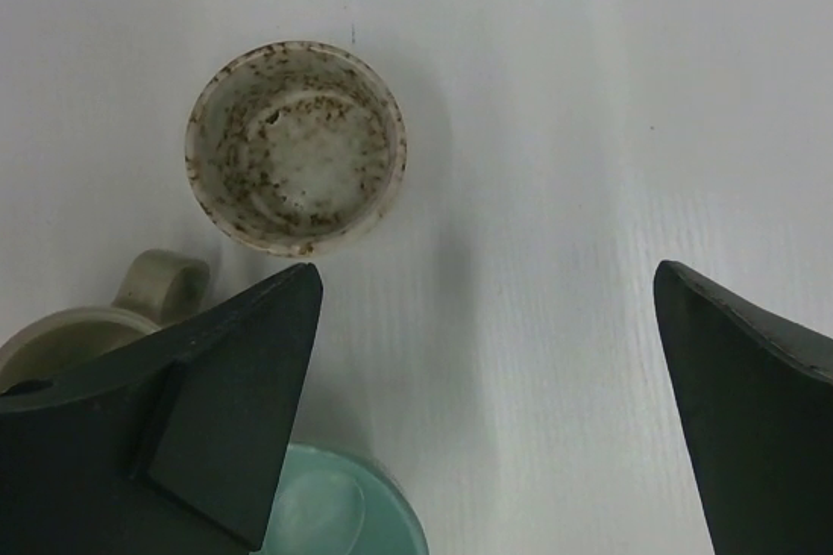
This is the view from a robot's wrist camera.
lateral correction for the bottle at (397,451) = No bottle in view
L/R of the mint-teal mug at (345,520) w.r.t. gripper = Left
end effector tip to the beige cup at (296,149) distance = 11.3 cm
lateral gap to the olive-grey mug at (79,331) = Left 12.5 cm
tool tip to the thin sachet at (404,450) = Not found
